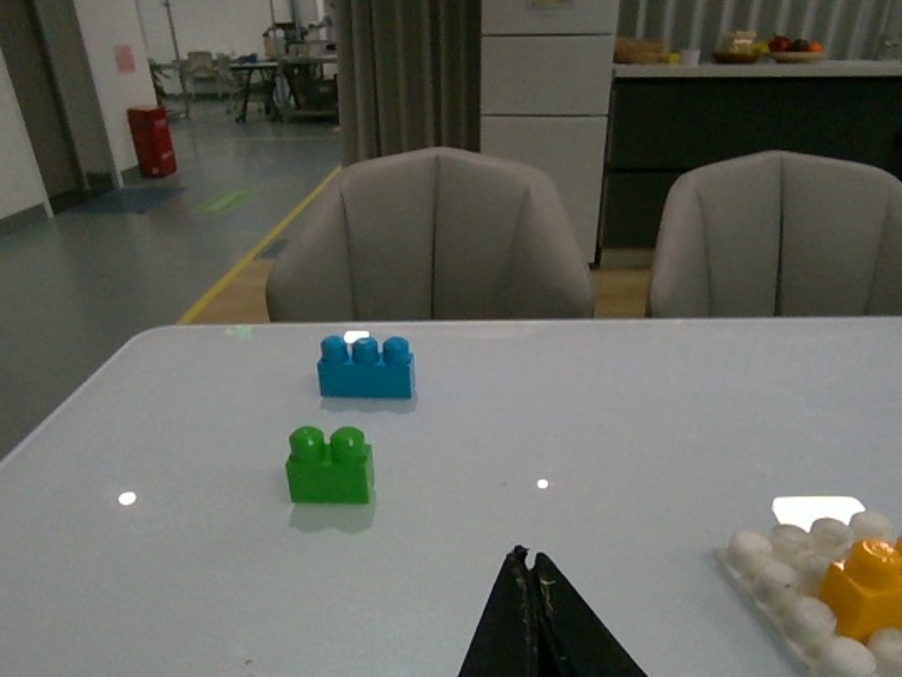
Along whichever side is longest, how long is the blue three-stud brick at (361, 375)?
Roughly 9.9 cm at its longest.
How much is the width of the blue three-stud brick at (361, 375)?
Around 6.2 cm across.
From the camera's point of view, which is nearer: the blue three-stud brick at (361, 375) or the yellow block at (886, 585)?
The yellow block, I think.
